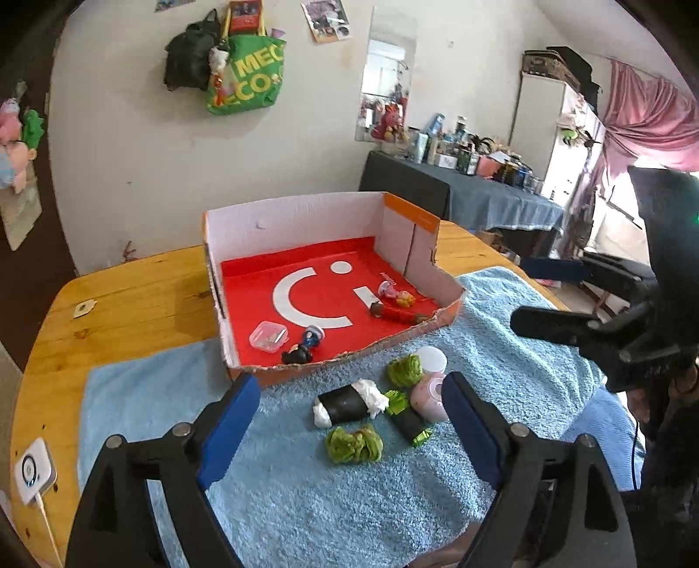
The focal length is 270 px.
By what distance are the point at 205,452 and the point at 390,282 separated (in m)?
0.35

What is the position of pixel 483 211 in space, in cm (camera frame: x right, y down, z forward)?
(57.8, -39.6, 100.6)

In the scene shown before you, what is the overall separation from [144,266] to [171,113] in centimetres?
100.7

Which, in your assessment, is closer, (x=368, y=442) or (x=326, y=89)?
(x=368, y=442)

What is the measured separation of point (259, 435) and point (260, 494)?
0.05 meters

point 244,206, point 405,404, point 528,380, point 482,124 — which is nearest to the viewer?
point 405,404

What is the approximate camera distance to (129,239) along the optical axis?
1.06m

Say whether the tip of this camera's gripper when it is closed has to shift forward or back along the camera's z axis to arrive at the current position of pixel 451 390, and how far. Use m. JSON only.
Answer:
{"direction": "back", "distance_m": 0.030}

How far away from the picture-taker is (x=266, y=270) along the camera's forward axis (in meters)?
0.38

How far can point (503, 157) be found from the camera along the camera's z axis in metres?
1.35

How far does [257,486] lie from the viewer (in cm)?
16.5

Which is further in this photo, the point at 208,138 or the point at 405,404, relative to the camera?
the point at 208,138

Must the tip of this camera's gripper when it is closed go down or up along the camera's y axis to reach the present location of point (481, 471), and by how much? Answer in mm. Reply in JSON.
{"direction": "down", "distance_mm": 20}

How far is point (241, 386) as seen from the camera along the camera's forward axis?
0.10 meters

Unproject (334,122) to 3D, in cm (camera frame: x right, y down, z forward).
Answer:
(-7.8, -92.7, 115.1)

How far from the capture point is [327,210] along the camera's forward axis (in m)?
0.38

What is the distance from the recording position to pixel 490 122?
4.590ft

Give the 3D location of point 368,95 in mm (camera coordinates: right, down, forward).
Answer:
(100, -1103, 1105)

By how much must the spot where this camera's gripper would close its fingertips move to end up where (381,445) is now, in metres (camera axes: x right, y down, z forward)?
(0.025, 0.077, 0.059)

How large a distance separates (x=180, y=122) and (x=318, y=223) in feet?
3.69

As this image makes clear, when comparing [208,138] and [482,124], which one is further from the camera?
[482,124]

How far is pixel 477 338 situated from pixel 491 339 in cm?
2.0

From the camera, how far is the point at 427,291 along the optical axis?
0.37 metres

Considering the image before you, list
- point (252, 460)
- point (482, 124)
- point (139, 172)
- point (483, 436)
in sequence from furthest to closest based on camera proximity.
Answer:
point (482, 124) > point (139, 172) > point (252, 460) > point (483, 436)

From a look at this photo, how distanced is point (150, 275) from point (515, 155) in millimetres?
1784

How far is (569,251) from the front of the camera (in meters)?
1.79

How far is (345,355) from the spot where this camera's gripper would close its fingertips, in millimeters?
101
